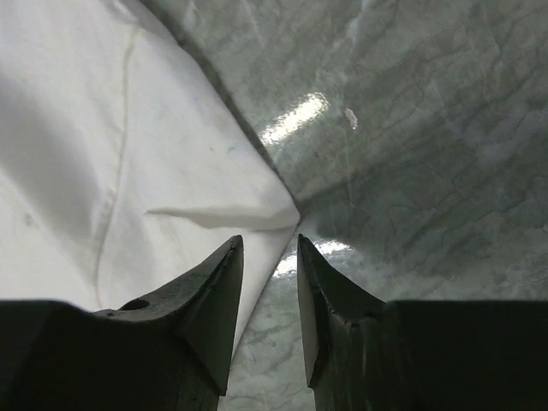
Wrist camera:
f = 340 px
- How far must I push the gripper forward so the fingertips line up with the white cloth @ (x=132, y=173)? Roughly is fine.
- 5 cm.
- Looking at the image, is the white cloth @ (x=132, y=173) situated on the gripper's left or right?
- Left.
